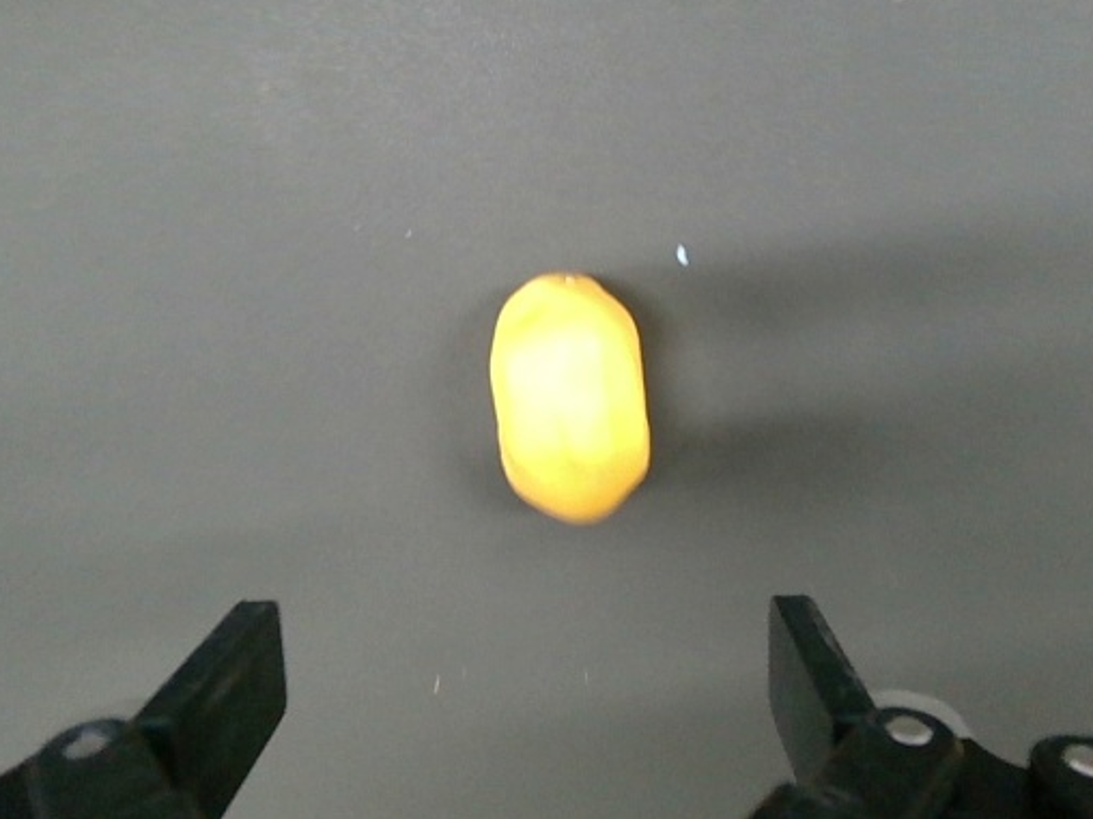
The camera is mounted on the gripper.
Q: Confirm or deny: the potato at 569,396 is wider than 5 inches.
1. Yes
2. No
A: 2
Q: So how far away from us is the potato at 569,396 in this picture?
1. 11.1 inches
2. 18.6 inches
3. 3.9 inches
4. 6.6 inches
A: 1
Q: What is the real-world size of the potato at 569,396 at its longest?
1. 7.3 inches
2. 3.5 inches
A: 2
